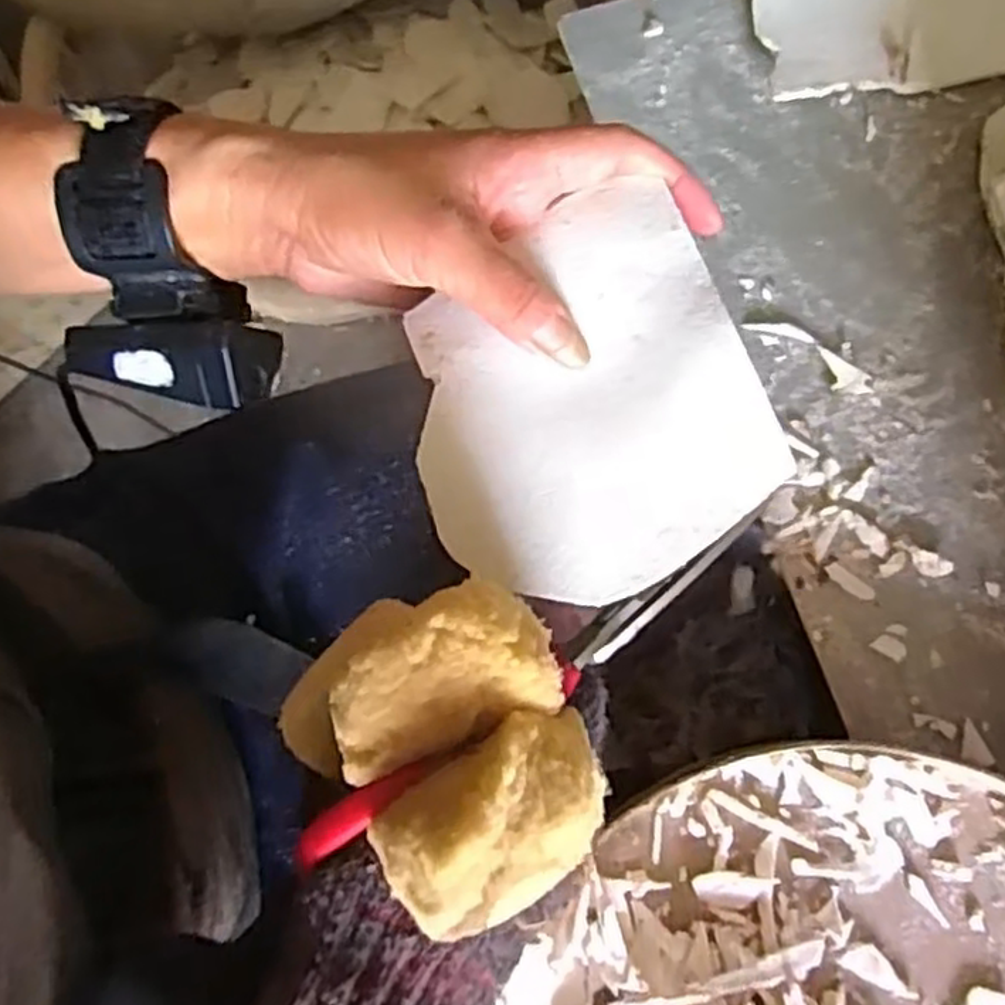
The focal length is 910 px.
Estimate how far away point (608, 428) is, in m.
0.29
